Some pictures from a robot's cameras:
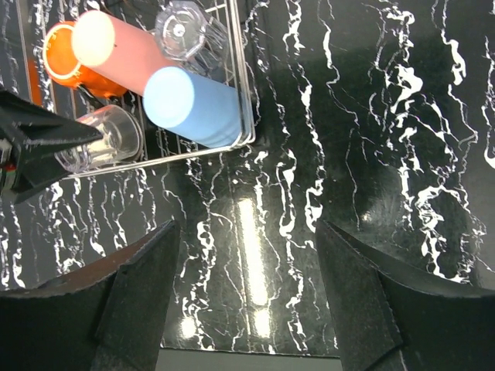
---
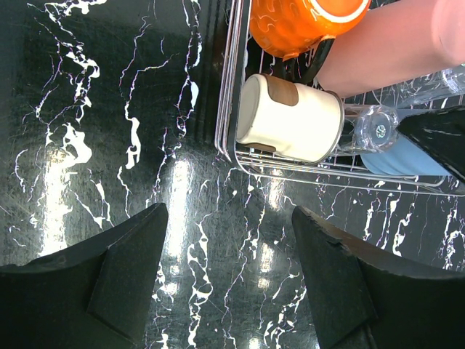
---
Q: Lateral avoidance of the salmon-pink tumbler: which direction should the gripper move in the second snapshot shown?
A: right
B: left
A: B
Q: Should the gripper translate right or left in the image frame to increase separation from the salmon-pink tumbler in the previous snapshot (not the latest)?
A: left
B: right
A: B
